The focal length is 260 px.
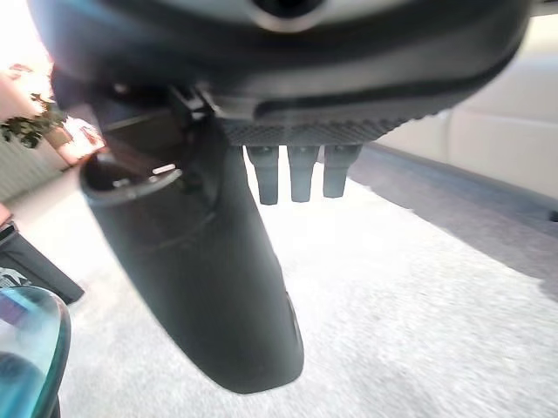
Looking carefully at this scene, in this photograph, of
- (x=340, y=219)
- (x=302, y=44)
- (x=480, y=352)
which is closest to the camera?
(x=302, y=44)

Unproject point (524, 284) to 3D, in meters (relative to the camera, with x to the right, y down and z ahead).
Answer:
(0.443, 0.120, 0.465)

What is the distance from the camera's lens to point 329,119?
6.2 centimetres

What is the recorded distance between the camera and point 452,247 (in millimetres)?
580

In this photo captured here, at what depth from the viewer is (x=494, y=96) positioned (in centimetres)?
46.7

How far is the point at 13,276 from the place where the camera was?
0.795 metres

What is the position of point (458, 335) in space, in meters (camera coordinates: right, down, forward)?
(0.305, 0.199, 0.441)

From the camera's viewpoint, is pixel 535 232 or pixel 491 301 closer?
pixel 491 301

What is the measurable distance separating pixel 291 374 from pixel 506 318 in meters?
0.524

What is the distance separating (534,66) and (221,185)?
576 millimetres

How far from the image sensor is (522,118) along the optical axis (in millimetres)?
446

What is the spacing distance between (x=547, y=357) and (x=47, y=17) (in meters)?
0.593

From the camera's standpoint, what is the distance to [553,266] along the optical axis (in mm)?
471

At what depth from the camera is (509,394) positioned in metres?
0.357

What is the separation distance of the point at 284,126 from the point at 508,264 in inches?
25.18

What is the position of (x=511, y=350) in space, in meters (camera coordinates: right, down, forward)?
(0.359, 0.204, 0.397)

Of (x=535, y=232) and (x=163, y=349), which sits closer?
(x=535, y=232)

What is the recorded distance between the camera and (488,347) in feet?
1.352

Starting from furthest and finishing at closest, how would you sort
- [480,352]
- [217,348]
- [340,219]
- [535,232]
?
[340,219], [535,232], [480,352], [217,348]

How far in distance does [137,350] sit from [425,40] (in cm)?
82.5

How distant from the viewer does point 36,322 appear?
27.3cm

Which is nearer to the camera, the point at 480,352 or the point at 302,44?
the point at 302,44

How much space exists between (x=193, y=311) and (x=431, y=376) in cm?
48.8
